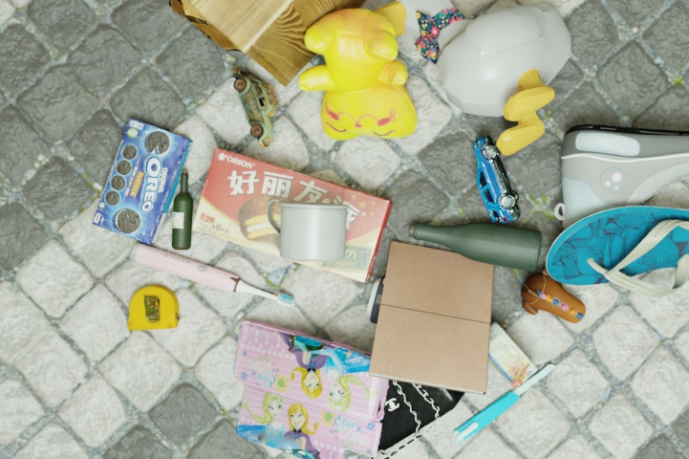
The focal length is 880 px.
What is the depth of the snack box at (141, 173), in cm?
115.8
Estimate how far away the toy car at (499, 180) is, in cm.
115.7
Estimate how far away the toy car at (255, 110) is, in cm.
115.0
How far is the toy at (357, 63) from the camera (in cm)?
109.9
